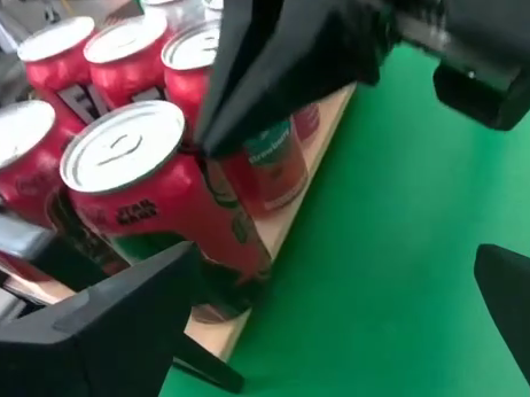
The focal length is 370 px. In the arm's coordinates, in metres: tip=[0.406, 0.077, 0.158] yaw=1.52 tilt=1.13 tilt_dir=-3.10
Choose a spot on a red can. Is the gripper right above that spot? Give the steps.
Red can: at (153, 191)
Spot straight below the gripper: below the picture
Gap right in the picture ≈ -0.075 m
Gap up in the picture ≈ 0.046 m
Picture right, in the arm's axes = (cos(yaw), sin(yaw)) = (cos(1.52), sin(1.52)) = (0.051, 0.999)
Picture up, in the arm's axes = (-sin(yaw), cos(yaw)) = (-0.999, 0.051)
Move = gap right × picture right + gap up × picture up = -0.075 × (0.051, 0.999) + 0.046 × (-0.999, 0.051) = (-0.050, -0.073) m
New position = tip + move = (0.406, 0.077) + (-0.050, -0.073) = (0.356, 0.004) m
Length of the move = √((-0.050)² + (-0.073)²) = 0.088 m
Lined up (within 0.02 m)? 0.088 ≥ 0.02, so no
